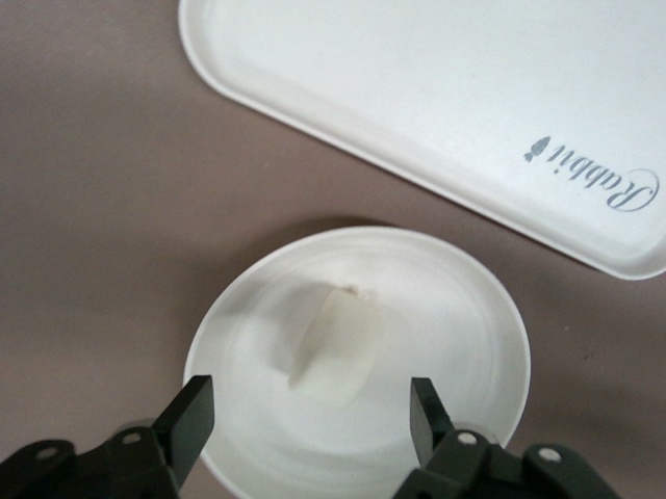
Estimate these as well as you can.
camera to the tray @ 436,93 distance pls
20.6 cm
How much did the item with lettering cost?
The photo doesn't show its price, so I can't tell.
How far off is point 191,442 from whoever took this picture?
13.2 cm
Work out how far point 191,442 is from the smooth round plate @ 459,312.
16.3 cm
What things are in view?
A round white plate, a pale piece on it, a white tray with lettering, and black gripper jaws
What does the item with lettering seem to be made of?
Probably hard plastic
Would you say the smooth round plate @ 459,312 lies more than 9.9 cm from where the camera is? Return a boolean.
true
